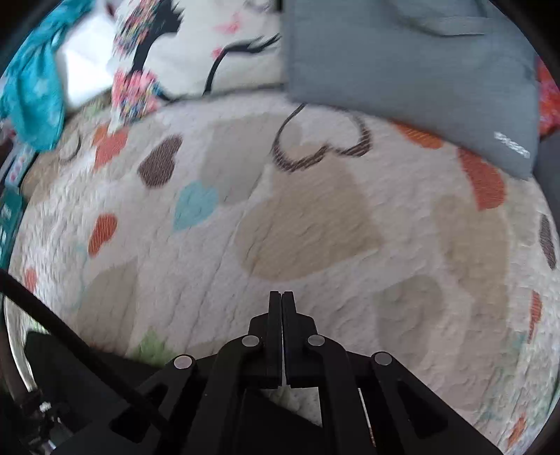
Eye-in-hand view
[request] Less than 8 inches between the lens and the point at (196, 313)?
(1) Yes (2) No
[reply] 1
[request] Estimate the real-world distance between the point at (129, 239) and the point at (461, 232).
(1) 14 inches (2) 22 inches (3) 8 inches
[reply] 1
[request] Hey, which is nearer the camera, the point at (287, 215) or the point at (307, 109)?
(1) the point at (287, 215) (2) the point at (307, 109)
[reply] 1
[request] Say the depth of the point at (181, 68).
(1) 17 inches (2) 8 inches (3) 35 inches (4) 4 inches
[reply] 2
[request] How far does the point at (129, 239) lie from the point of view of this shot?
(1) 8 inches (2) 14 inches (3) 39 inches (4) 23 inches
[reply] 1
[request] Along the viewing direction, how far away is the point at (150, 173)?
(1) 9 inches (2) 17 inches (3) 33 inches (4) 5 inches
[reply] 1
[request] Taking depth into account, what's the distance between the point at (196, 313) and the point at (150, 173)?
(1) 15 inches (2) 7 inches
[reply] 2
